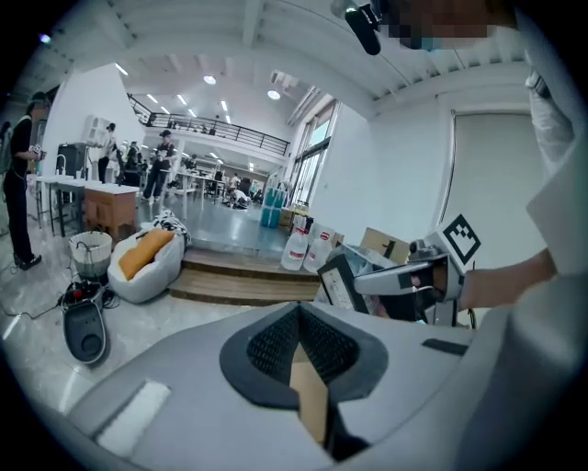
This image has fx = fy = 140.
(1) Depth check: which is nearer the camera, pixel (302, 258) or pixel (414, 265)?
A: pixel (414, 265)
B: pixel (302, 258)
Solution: A
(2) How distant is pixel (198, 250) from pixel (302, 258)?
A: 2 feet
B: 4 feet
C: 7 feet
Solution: B
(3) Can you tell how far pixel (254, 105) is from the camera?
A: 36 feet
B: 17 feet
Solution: B
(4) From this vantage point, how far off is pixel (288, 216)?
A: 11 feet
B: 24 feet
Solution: A
